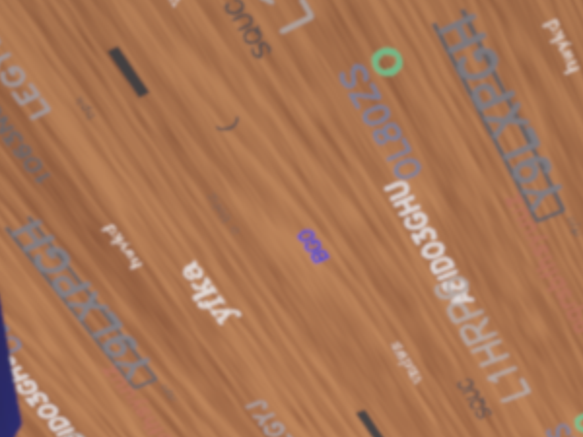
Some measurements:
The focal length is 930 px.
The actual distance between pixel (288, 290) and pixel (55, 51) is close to 12 centimetres.
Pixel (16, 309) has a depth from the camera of 38 centimetres.
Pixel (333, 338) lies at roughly 37 centimetres from the camera.
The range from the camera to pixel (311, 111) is 32 centimetres.
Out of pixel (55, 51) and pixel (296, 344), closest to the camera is pixel (55, 51).
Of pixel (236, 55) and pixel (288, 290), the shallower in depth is pixel (236, 55).
